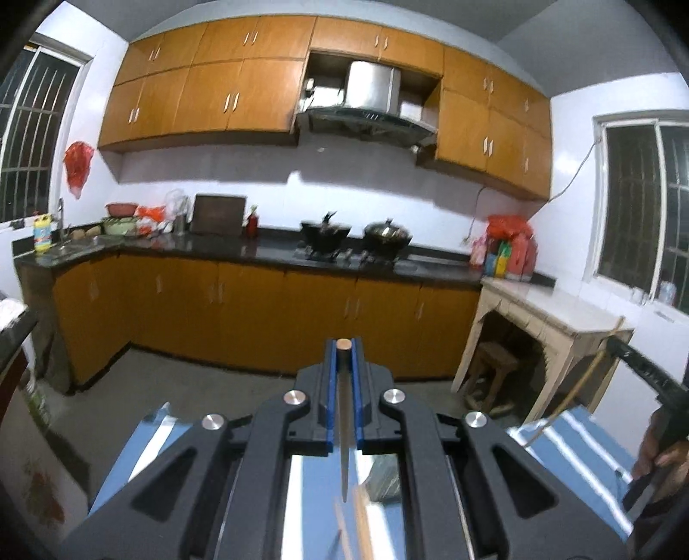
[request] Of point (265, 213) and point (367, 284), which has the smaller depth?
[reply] point (367, 284)
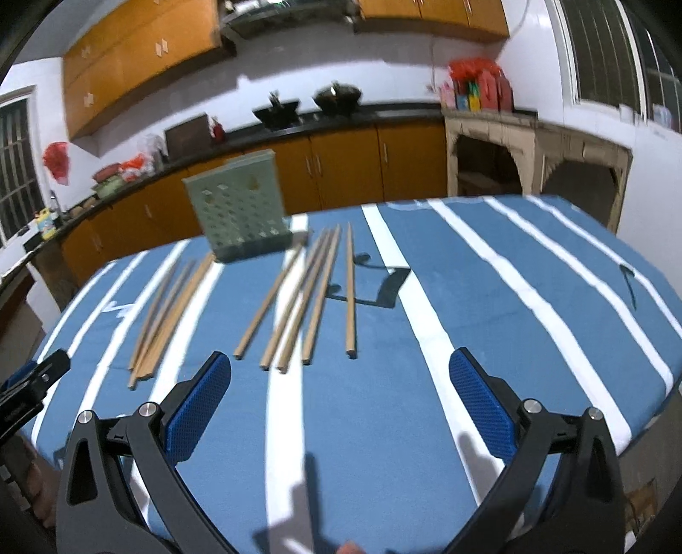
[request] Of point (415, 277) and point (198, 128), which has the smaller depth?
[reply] point (415, 277)
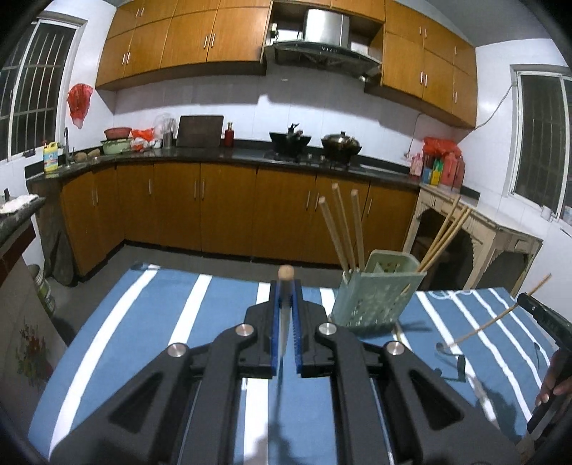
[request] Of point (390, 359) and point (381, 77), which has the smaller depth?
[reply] point (390, 359)
